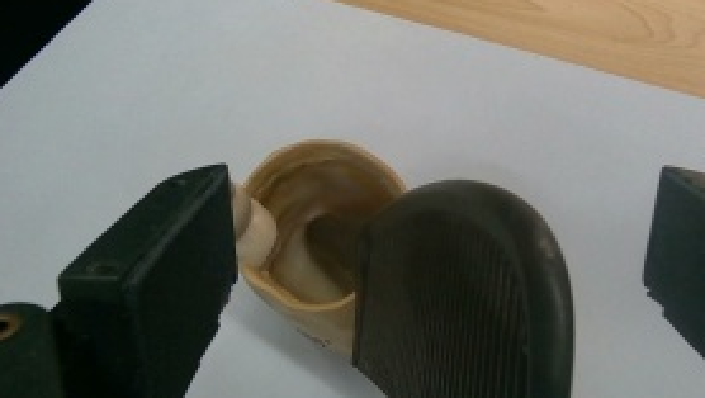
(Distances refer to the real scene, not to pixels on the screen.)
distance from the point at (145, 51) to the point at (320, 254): 0.268m
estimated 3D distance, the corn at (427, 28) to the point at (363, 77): not visible
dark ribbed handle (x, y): (467, 297)
